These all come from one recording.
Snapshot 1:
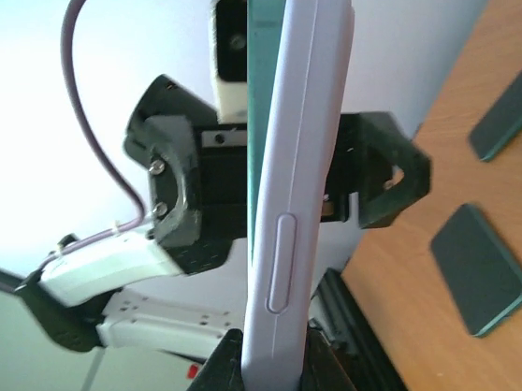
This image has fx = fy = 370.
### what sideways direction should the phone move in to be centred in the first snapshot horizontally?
left

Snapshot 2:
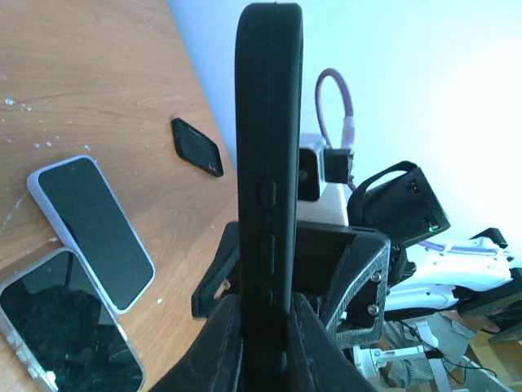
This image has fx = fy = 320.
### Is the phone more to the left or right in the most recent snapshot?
left

